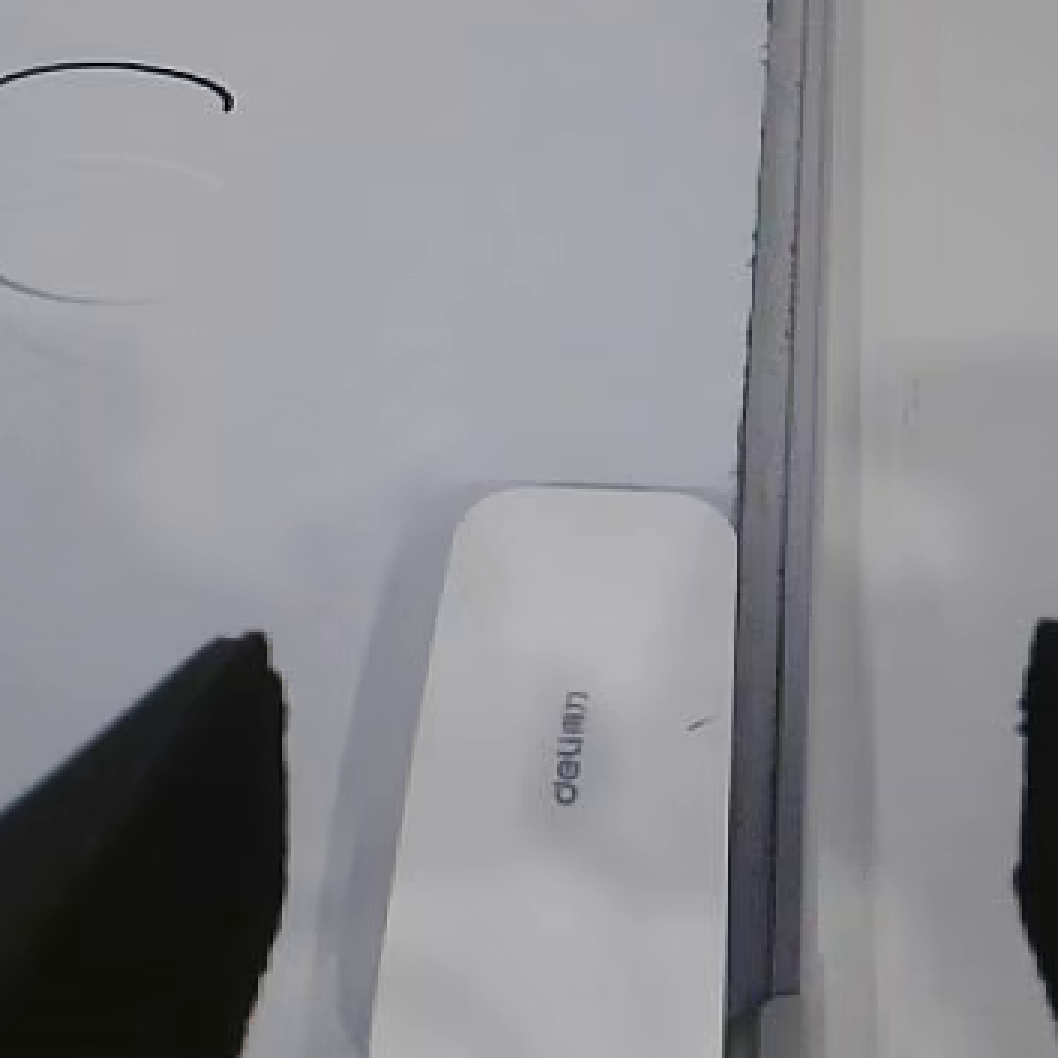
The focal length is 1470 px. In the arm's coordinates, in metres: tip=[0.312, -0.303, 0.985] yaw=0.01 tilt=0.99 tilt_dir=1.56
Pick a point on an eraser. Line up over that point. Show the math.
Eraser: pixel (561, 816)
Going straight down, the gripper lands at: (608, 1055)
Error right in the picture ≈ -0.009 m
Error up in the picture ≈ 0.041 m
Picture right, in the arm's axes = (cos(yaw), sin(yaw)) = (cos(0.01), sin(0.01)) = (1.000, 0.010)
Picture up, in the arm's axes = (-sin(yaw), cos(yaw)) = (-0.010, 1.000)
Move = error right · picture right + error up · picture up = -0.009 · (1.000, 0.010) + 0.041 · (-0.010, 1.000) = (-0.009, 0.041) m
Target = tip + move = (0.312, -0.303) + (-0.009, 0.041) = (0.303, -0.262) m
Distance to move = √((-0.009)² + 0.041²) = 0.042 m
Lined up to begin with (within 0.02 m)? 0.042 ≥ 0.02, so no
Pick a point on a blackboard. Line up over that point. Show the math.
Blackboard: pixel (783, 295)
Going straight down, the gripper lands at: (608, 1055)
Error right in the picture ≈ 0.047 m
Error up in the picture ≈ 0.196 m
Picture right, in the arm's axes = (cos(yaw), sin(yaw)) = (cos(0.01), sin(0.01)) = (1.000, 0.010)
Picture up, in the arm's axes = (-sin(yaw), cos(yaw)) = (-0.010, 1.000)
Move = error right · picture right + error up · picture up = 0.047 · (1.000, 0.010) + 0.196 · (-0.010, 1.000) = (0.045, 0.196) m
Target = tip + move = (0.312, -0.303) + (0.045, 0.196) = (0.357, -0.107) m
Distance to move = √(0.045² + 0.196²) = 0.201 m
Lined up to begin with (within 0.02 m)? 0.201 ≥ 0.02, so no
